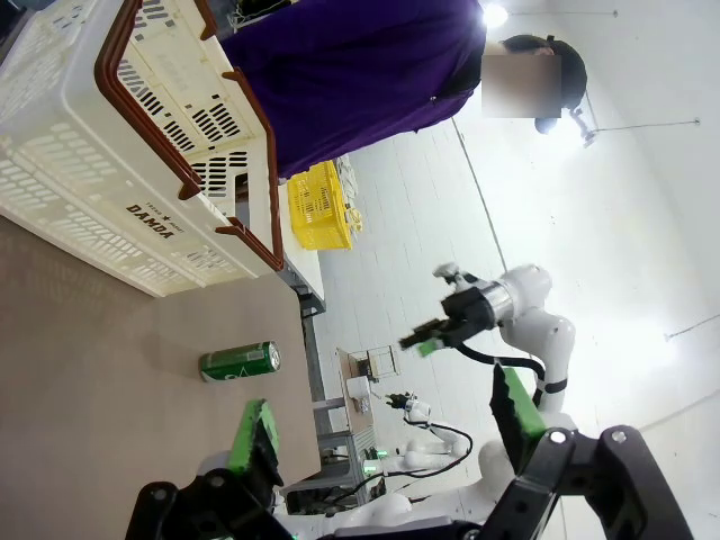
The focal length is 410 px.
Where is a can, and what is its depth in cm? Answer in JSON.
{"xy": [239, 361], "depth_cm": 62.8}
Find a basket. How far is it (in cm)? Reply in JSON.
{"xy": [101, 190], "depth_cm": 30.6}
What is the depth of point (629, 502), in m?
0.086
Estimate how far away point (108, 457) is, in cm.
36.8
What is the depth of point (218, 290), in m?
0.782
